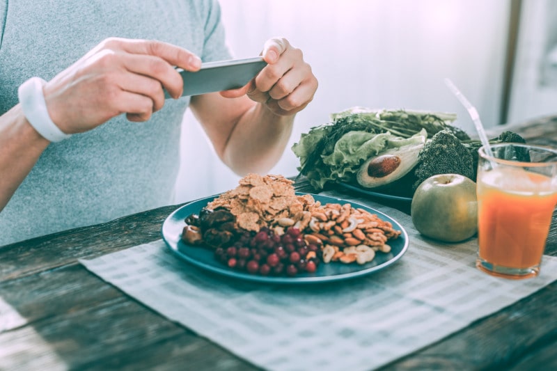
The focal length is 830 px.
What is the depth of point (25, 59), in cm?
108.2
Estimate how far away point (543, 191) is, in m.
0.818
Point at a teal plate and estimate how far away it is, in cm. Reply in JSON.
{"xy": [318, 276], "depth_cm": 79.9}
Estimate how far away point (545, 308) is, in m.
0.783
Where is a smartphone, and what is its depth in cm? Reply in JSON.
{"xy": [220, 76], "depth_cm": 91.3}
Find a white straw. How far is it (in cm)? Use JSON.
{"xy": [472, 115], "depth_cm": 93.0}
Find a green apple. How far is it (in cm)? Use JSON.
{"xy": [445, 208], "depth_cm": 91.0}
